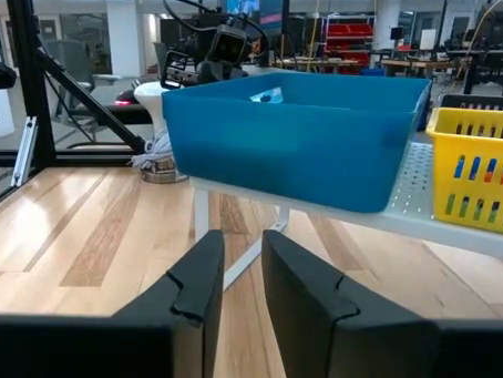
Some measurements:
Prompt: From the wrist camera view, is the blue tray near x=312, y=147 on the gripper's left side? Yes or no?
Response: No.

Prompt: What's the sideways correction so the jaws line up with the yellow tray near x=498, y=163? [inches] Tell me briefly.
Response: Close to 5.8 inches right.

